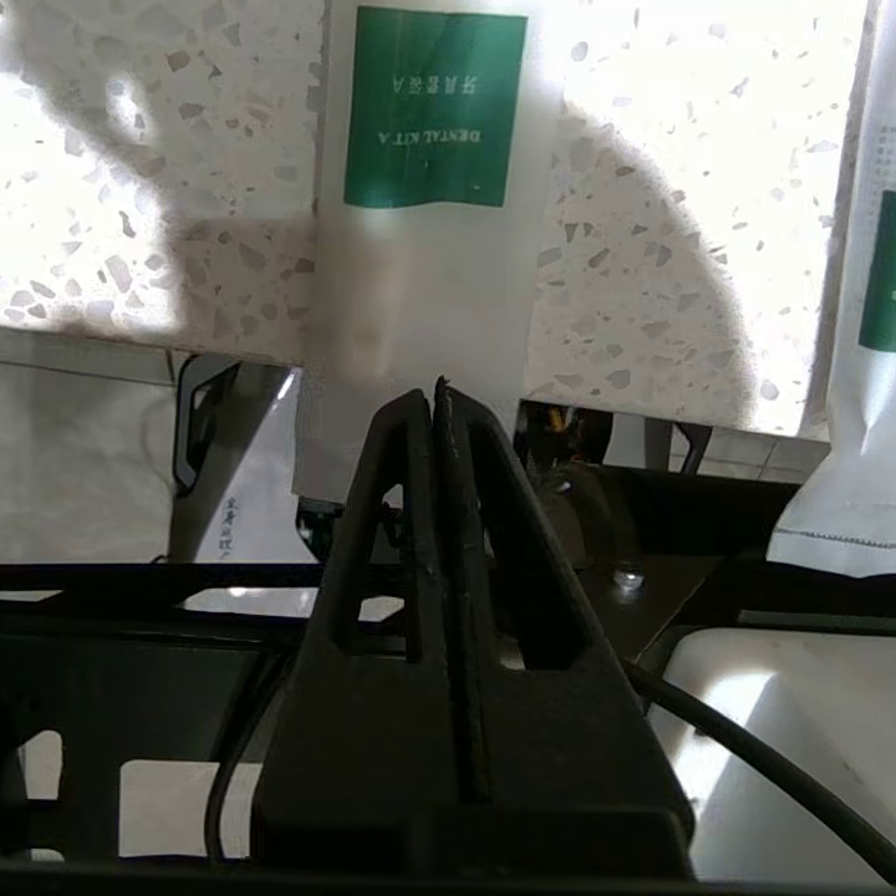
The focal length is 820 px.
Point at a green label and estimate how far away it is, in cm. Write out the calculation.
Location: (433, 57)
Opposite edges: (353, 105), (514, 117)
Span in the image = √((514 - 353)² + (117 - 105)²) = 161 px
True span ≈ 2.6 cm
Distance = focal length · true span / span in the image = 820 · 2.6 / 161 = 13.2 cm
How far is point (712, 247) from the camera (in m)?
0.150
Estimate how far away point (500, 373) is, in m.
0.150
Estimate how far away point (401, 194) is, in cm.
13.5
